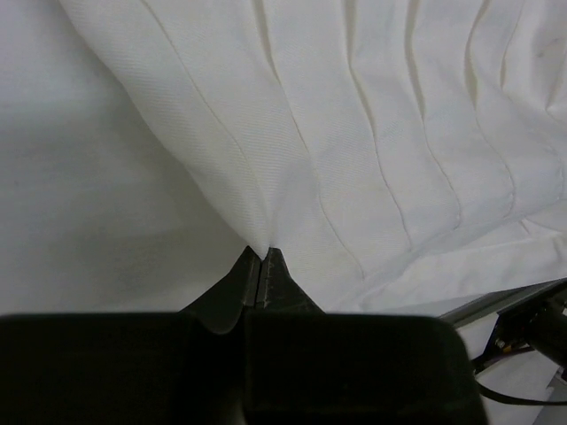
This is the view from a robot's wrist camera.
### If I'm looking through this camera, how far away is pixel (110,64) in inches?
5.2 inches

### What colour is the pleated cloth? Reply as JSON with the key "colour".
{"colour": "white"}

### How far is the fabric located at (353,150) from me, looking through this camera in inches?
8.2 inches

### Does pixel (107,87) appear deeper in the image than pixel (154,207)? Return a boolean.
false

### How far from the camera would you say pixel (500,150) is in inches?
10.1 inches

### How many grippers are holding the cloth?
One gripper

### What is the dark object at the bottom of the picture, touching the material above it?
A robot gripper

